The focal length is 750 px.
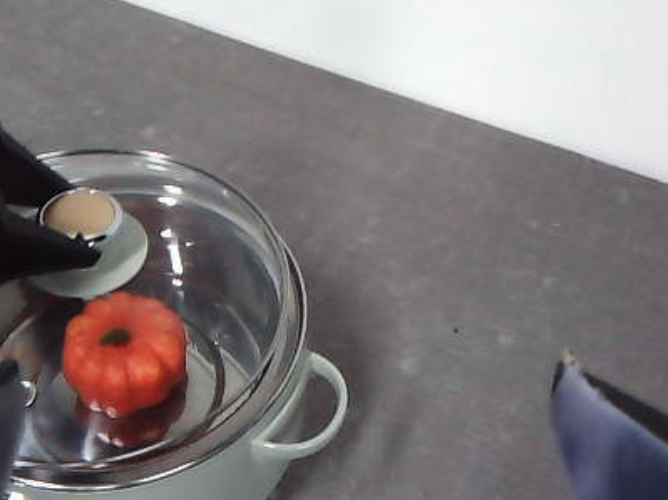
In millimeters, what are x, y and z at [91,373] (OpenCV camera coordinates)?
(-150, 77, 462)

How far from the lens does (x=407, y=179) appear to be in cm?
76.8

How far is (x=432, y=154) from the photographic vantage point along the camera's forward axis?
2.621ft

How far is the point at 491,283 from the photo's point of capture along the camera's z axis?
2.250 ft

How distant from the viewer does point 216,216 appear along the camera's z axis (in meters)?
0.52

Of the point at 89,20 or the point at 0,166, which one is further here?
the point at 89,20

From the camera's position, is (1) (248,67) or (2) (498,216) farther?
(1) (248,67)

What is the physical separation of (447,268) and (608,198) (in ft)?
0.67

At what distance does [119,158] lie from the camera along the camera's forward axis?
521 mm

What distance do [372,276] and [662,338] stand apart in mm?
249

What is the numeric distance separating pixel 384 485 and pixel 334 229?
252mm

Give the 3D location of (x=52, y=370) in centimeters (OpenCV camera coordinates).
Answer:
(-19.8, 8.5, 52.5)

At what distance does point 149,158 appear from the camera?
1.726ft

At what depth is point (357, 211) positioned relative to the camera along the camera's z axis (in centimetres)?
73.0

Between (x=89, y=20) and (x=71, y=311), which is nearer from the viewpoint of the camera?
(x=71, y=311)

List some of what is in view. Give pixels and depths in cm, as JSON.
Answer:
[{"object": "pumpkin", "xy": [124, 350], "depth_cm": 46.6}]

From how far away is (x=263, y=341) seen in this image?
529 millimetres

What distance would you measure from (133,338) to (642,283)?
46.6 cm
